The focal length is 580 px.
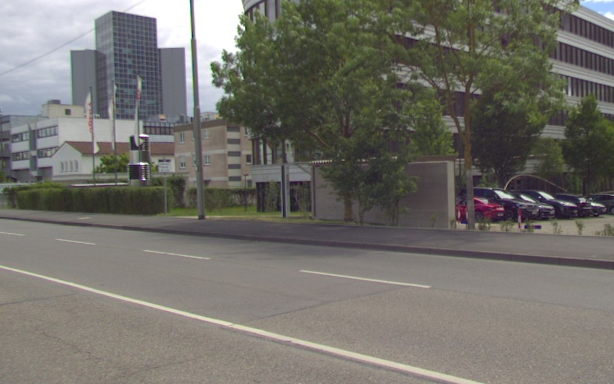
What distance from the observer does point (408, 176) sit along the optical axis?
2114 cm

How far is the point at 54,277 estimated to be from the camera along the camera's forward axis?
11109 mm

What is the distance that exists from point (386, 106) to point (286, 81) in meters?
3.62

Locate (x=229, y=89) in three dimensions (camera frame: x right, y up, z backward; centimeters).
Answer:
(-292, 384, -2299)

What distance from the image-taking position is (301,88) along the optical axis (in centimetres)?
1981

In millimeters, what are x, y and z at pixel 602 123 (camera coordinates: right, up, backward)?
(25579, 5757, -47734)

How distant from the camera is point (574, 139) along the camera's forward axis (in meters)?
47.8

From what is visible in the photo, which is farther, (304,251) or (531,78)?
(531,78)

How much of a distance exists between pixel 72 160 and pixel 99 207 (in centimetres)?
5350

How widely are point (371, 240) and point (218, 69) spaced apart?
11.5 meters

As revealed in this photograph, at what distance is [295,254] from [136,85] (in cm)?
2337

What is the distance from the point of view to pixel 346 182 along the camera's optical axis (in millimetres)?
19966

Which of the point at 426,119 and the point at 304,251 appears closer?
the point at 304,251

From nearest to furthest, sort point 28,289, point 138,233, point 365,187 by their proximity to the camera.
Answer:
point 28,289 < point 365,187 < point 138,233

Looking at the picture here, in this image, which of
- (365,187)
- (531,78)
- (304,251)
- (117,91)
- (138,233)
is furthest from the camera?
(117,91)

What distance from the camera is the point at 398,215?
19434 millimetres

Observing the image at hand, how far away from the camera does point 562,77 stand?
1484 cm

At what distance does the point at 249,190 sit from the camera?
6264 centimetres

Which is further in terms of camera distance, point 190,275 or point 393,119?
point 393,119

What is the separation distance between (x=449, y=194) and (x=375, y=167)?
293 centimetres

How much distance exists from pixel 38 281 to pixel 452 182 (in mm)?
13641

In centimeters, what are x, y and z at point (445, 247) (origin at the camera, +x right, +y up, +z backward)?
(309, -121, -1279)

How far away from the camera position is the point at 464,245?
12923 millimetres
